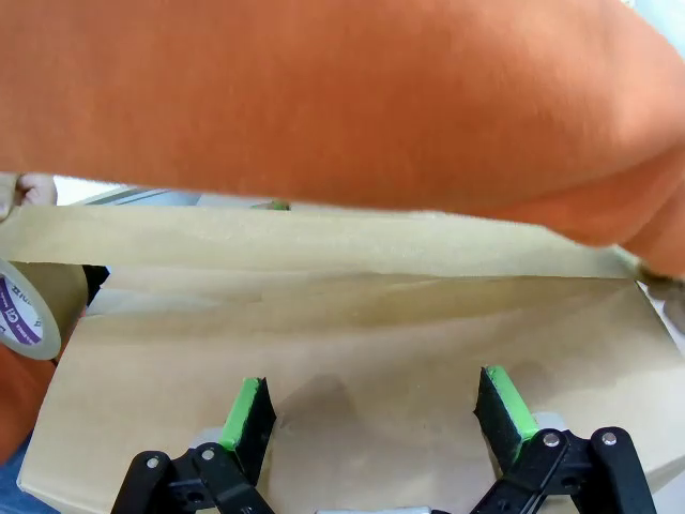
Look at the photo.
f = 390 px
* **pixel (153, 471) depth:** 3.3 inches
